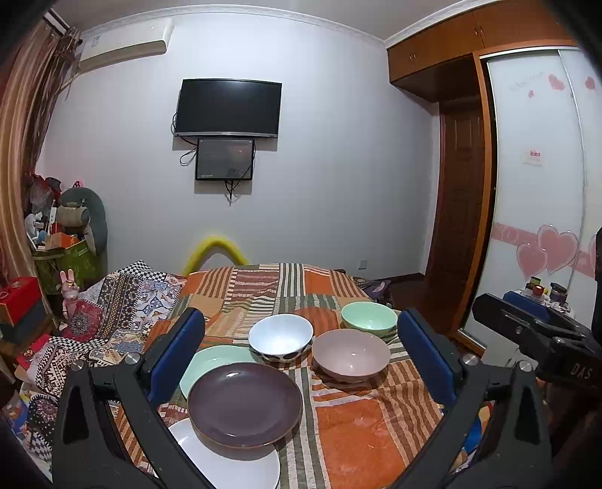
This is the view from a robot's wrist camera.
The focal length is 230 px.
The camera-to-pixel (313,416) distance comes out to 0.30 meters.
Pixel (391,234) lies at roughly 2.14 meters from the camera.
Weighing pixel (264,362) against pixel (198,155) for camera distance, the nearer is pixel (264,362).
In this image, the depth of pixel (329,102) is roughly 1.61 meters.
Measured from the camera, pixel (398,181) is 2.00 meters away.
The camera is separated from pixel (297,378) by 0.38 meters.
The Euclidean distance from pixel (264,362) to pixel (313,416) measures 0.17 meters.
